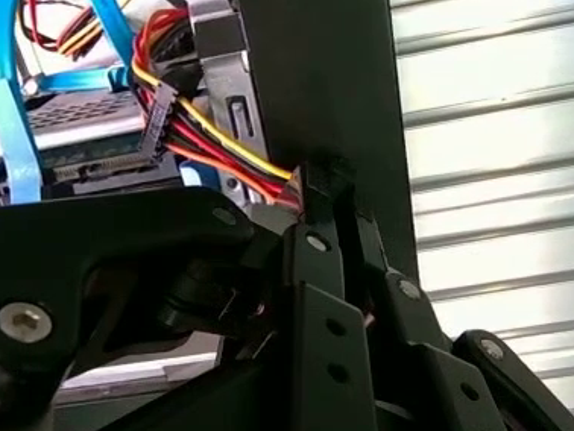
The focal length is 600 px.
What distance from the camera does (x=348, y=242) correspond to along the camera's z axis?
141 millimetres

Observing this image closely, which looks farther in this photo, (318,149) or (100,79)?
(100,79)

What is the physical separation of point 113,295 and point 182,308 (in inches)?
0.58

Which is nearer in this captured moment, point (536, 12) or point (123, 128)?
point (123, 128)

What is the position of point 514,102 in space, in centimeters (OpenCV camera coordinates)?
(12.4, -6.2, 33.2)

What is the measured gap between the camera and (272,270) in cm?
11.4

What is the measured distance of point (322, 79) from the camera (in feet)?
0.501

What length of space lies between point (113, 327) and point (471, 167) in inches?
11.34

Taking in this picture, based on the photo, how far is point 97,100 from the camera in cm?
22.3

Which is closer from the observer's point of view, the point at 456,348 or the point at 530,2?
the point at 456,348

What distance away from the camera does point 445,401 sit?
8.9cm

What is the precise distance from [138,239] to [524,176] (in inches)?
11.98

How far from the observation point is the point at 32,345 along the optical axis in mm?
67

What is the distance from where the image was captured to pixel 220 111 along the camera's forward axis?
0.162m

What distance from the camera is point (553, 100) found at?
0.331m

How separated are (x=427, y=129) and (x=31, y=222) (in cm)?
28.4

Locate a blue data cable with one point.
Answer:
[12, 73]

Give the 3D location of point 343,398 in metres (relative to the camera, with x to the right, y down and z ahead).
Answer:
(0.008, 0.024, 0.078)
